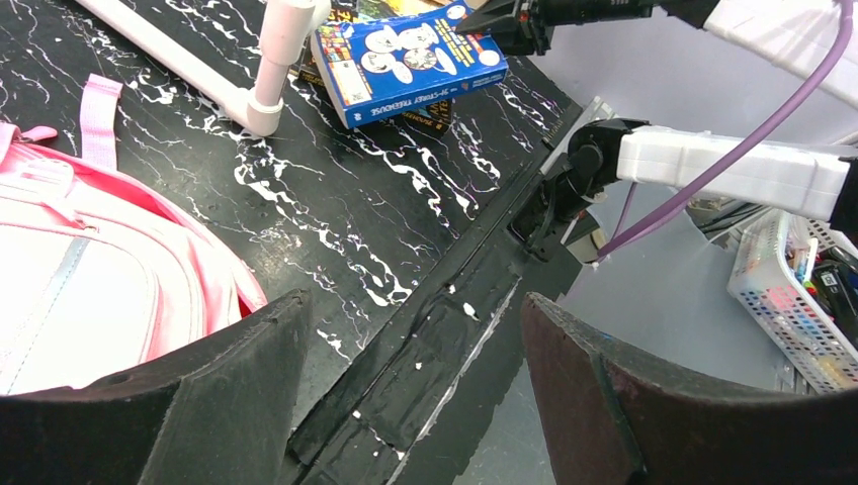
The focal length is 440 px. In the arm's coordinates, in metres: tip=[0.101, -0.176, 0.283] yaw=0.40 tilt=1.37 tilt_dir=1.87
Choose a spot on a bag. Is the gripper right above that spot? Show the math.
Bag: at (123, 282)
Where the gripper would land: (274, 398)
Error right in the picture ≈ -0.118 m
Error up in the picture ≈ 0.053 m
Picture right, in the arm's axes = (cos(yaw), sin(yaw)) = (cos(0.40), sin(0.40)) = (0.921, 0.389)
Picture up, in the arm's axes = (-sin(yaw), cos(yaw)) = (-0.389, 0.921)
Move = error right · picture right + error up · picture up = -0.118 · (0.921, 0.389) + 0.053 · (-0.389, 0.921) = (-0.129, 0.003) m
Target = tip + move = (0.101, -0.176) + (-0.129, 0.003) = (-0.028, -0.173) m
Length of the move = √((-0.129)² + 0.003²) = 0.129 m
Lined up (within 0.02 m)? 0.129 ≥ 0.02, so no
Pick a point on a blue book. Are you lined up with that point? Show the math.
Blue book: at (398, 63)
Where the gripper would land: (274, 398)
Error right in the picture ≈ 0.069 m
Error up in the picture ≈ 0.361 m
Picture right, in the arm's axes = (cos(yaw), sin(yaw)) = (cos(0.40), sin(0.40)) = (0.921, 0.389)
Picture up, in the arm's axes = (-sin(yaw), cos(yaw)) = (-0.389, 0.921)
Move = error right · picture right + error up · picture up = 0.069 · (0.921, 0.389) + 0.361 · (-0.389, 0.921) = (-0.077, 0.359) m
Target = tip + move = (0.101, -0.176) + (-0.077, 0.359) = (0.024, 0.183) m
Length of the move = √((-0.077)² + 0.359²) = 0.367 m
Lined up (within 0.02 m)? 0.367 ≥ 0.02, so no
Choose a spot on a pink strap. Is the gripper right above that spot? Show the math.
Pink strap: at (102, 90)
Where the gripper would land: (274, 398)
Error right in the picture ≈ -0.196 m
Error up in the picture ≈ 0.255 m
Picture right, in the arm's axes = (cos(yaw), sin(yaw)) = (cos(0.40), sin(0.40)) = (0.921, 0.389)
Picture up, in the arm's axes = (-sin(yaw), cos(yaw)) = (-0.389, 0.921)
Move = error right · picture right + error up · picture up = -0.196 · (0.921, 0.389) + 0.255 · (-0.389, 0.921) = (-0.280, 0.159) m
Target = tip + move = (0.101, -0.176) + (-0.280, 0.159) = (-0.179, -0.017) m
Length of the move = √((-0.280)² + 0.159²) = 0.322 m
Lined up (within 0.02 m)? 0.322 ≥ 0.02, so no
